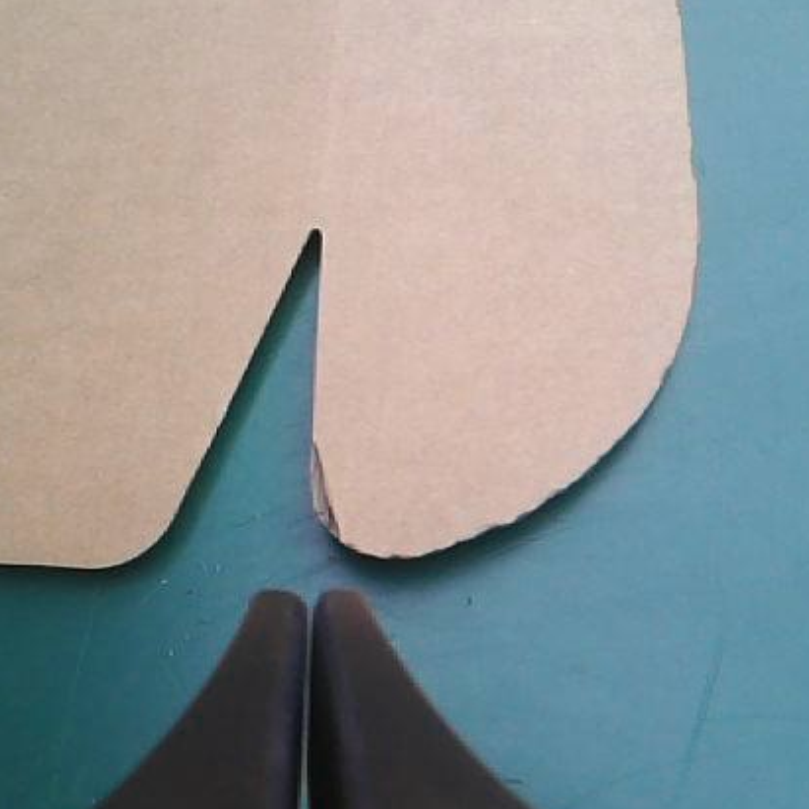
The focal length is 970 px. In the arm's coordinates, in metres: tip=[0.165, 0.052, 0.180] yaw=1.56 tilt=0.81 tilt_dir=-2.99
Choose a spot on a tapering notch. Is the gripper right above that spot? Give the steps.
Tapering notch: at (294, 392)
Spot straight below the gripper: (368, 745)
Offset right in the image ≈ -0.018 m
Offset up in the image ≈ 0.085 m
Image right, in the arm's axes = (cos(yaw), sin(yaw)) = (cos(1.56), sin(1.56)) = (0.011, 1.000)
Image up, in the arm's axes = (-sin(yaw), cos(yaw)) = (-1.000, 0.011)
Move = offset right × image right + offset up × image up = -0.018 × (0.011, 1.000) + 0.085 × (-1.000, 0.011) = (-0.085, -0.017) m
Target = tip + move = (0.165, 0.052) + (-0.085, -0.017) = (0.080, 0.035) m
Length of the move = √((-0.085)² + (-0.017)²) = 0.087 m
Lined up (within 0.02 m)? 0.087 ≥ 0.02, so no
